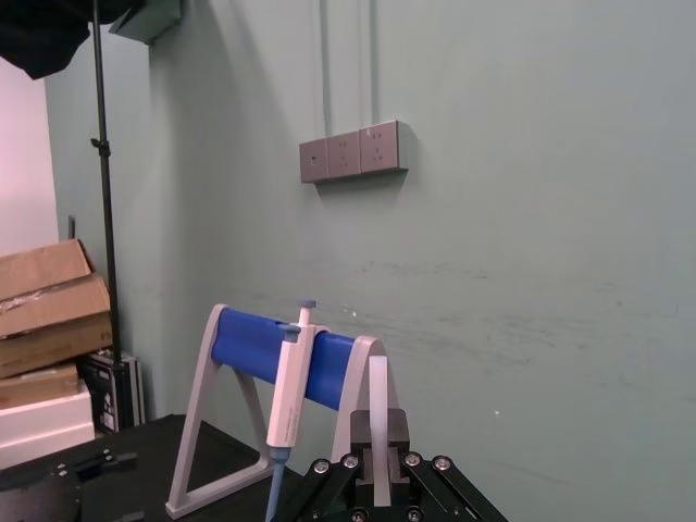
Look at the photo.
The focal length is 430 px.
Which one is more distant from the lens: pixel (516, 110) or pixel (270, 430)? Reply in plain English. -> Pixel (516, 110) is further.
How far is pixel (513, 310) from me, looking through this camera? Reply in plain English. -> Approximately 689 mm.
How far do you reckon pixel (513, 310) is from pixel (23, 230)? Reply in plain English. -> roughly 2546 mm
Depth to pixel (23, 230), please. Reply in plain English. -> Pixel (23, 230) sits about 2243 mm away.
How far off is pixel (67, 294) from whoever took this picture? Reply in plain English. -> 1617 mm or so.
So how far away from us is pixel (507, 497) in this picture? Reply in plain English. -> Around 721 mm.
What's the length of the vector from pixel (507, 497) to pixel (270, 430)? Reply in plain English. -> 514 mm
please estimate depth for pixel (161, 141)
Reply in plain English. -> Looks like 1437 mm.
